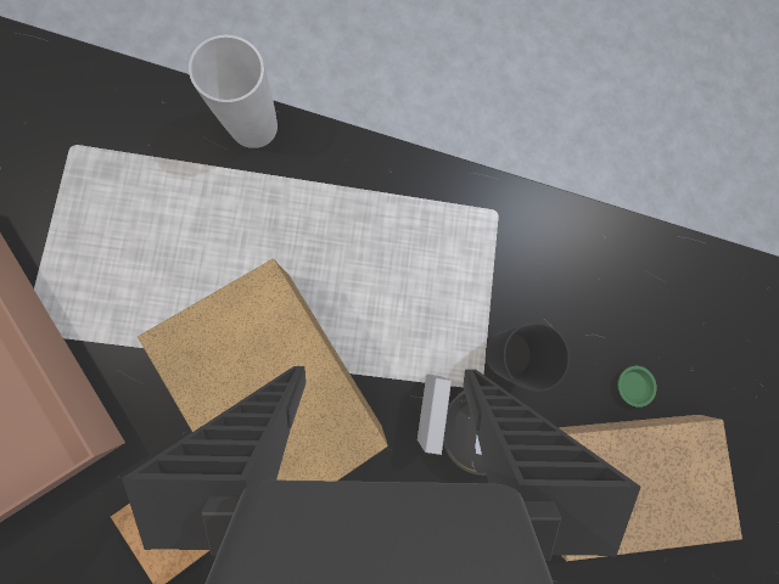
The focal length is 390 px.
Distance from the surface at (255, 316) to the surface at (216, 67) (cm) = 27.7
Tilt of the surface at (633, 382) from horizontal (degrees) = 0
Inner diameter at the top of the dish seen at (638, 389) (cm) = 4.2
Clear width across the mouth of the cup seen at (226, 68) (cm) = 6.7
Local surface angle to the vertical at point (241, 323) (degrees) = 90
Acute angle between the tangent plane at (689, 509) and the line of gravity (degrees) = 90
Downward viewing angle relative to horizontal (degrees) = 81
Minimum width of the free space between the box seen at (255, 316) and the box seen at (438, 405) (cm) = 4.4
